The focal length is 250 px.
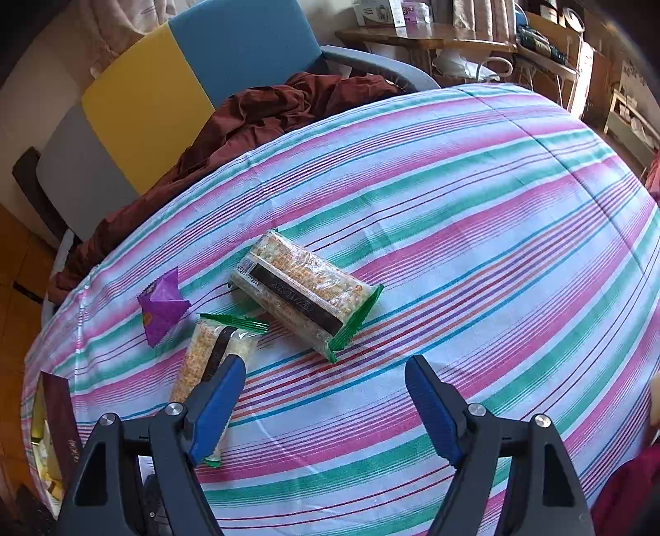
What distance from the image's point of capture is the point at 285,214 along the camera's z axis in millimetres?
217

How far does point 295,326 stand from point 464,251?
128 millimetres

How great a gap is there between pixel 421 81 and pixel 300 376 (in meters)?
0.51

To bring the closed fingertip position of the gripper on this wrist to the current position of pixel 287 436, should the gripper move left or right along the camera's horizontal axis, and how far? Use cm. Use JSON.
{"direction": "left", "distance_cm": 2.5}

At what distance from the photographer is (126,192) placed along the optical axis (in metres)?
0.64

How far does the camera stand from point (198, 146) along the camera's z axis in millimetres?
367

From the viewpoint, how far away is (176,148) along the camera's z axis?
61.1cm

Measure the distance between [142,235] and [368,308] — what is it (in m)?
0.31

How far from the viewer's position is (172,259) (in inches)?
9.24

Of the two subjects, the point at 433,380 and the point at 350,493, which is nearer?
the point at 433,380

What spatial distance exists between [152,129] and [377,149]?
0.74m

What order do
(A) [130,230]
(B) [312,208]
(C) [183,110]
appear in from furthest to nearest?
(C) [183,110]
(A) [130,230]
(B) [312,208]

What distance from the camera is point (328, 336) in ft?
0.47

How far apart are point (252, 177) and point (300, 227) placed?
0.11 metres

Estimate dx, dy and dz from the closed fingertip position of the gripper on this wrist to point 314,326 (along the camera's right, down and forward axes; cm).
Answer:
(-0.7, -1.4, 1.8)

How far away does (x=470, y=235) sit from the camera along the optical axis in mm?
164

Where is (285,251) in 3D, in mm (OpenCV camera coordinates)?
(-28, -26, 178)

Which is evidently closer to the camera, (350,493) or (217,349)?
(350,493)

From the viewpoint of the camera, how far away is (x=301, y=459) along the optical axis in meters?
0.13

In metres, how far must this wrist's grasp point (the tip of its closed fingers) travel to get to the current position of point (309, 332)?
0.02

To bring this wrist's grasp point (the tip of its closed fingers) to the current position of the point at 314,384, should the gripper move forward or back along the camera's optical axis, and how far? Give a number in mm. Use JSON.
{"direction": "forward", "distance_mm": 21}

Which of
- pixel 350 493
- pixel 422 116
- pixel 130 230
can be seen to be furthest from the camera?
pixel 130 230

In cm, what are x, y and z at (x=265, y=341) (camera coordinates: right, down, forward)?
(-4.1, 3.8, 17.1)

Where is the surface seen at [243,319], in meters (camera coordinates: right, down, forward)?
(-0.057, 0.023, 0.172)

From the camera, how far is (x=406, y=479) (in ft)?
0.36

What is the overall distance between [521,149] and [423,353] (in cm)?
25.3
